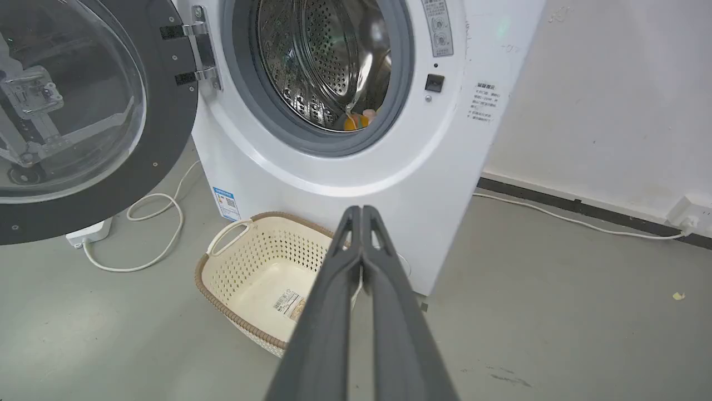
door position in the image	<83, 111>
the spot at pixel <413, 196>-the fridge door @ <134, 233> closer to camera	No fridge door in view
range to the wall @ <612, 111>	72.0 cm
